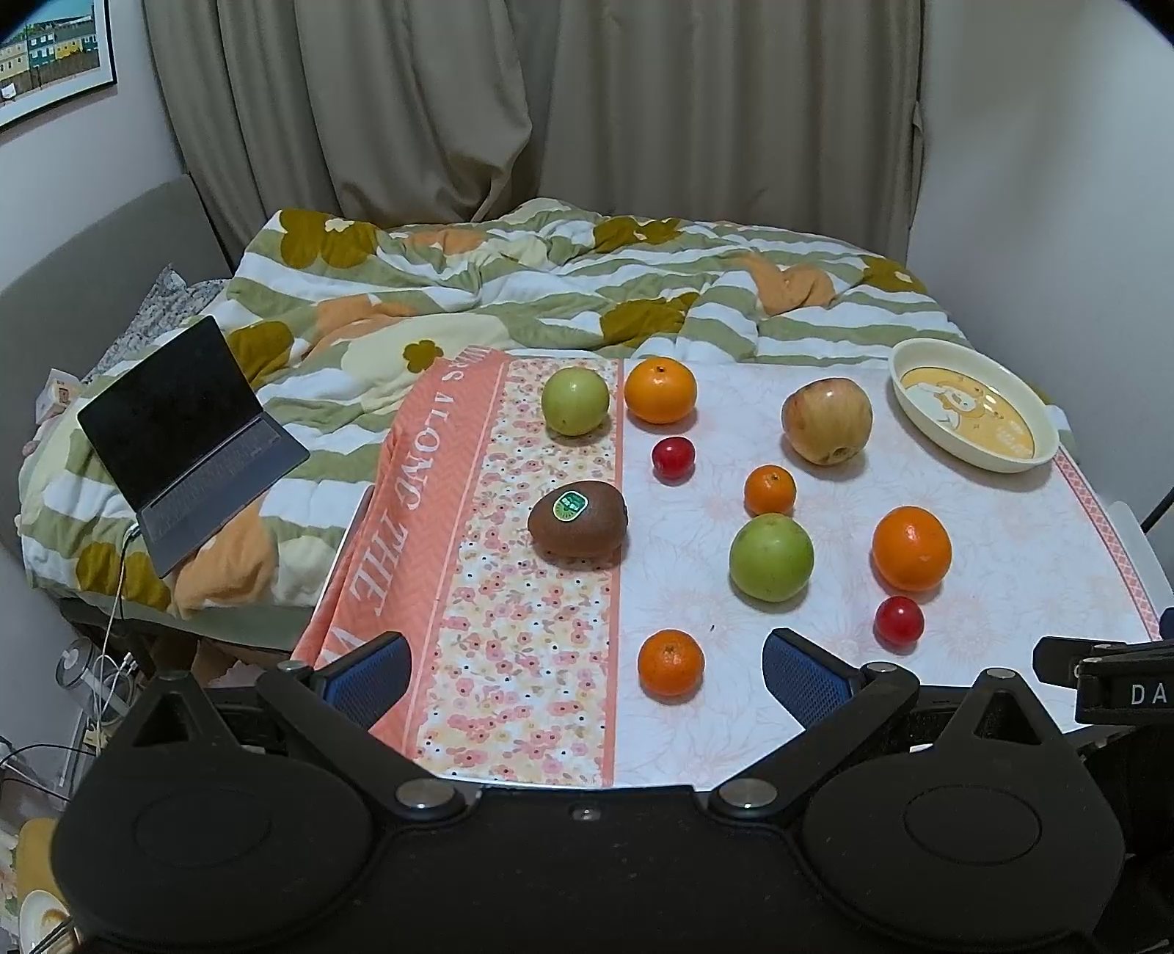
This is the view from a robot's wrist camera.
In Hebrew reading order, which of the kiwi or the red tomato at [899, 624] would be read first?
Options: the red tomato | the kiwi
the red tomato

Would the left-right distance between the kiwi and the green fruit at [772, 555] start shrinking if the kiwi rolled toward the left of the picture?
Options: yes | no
no

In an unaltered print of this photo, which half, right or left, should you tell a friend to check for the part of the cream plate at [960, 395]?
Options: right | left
right

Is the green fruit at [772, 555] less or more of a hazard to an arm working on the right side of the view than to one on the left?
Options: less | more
more

